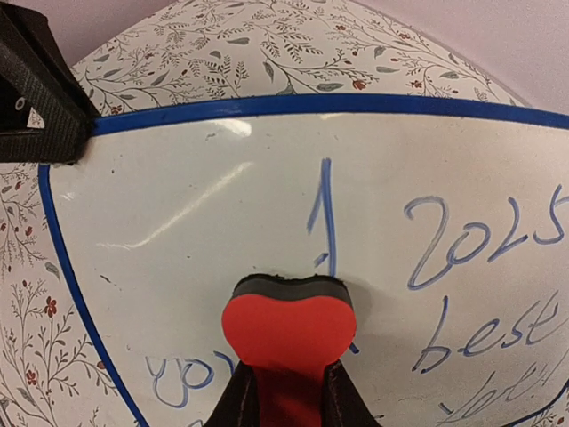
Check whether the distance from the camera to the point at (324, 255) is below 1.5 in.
No.

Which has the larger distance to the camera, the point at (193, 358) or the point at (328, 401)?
point at (193, 358)

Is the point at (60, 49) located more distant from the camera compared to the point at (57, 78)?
Yes.

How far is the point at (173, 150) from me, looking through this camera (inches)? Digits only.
3.2

